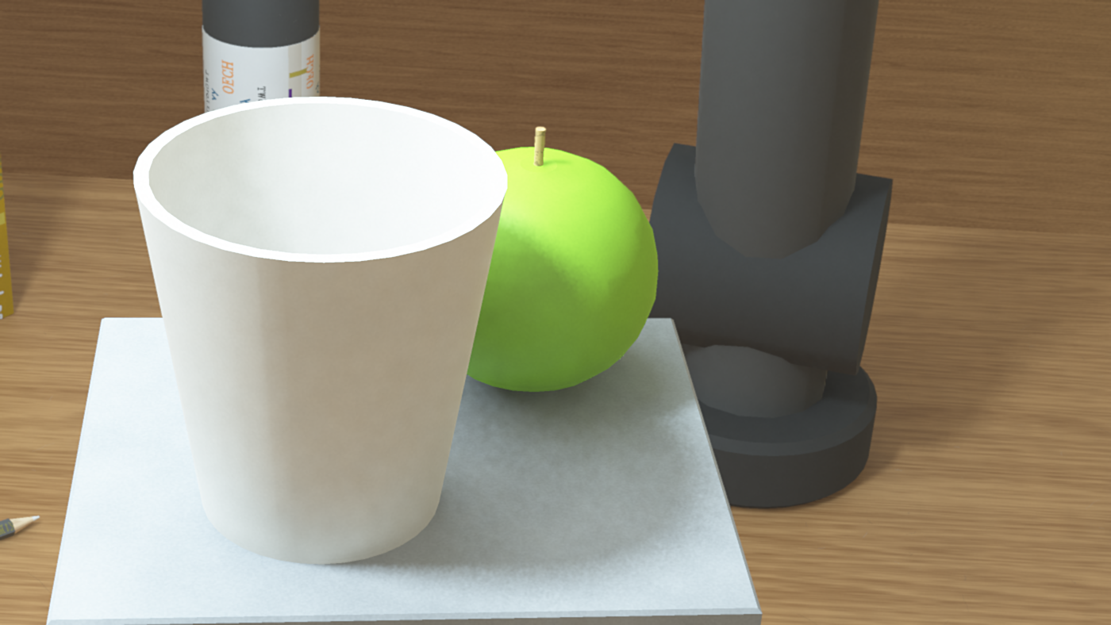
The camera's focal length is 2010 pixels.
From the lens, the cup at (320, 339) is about 43.2 cm away.
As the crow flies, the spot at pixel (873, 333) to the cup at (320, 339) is 63.8 cm.
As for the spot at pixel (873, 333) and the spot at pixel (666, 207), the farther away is the spot at pixel (873, 333).
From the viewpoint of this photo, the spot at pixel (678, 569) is 48.0 cm away.
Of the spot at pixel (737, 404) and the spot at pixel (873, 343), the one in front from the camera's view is the spot at pixel (737, 404).
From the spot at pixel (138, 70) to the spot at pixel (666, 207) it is 202.0 cm.
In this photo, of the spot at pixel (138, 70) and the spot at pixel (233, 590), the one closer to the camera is the spot at pixel (233, 590).
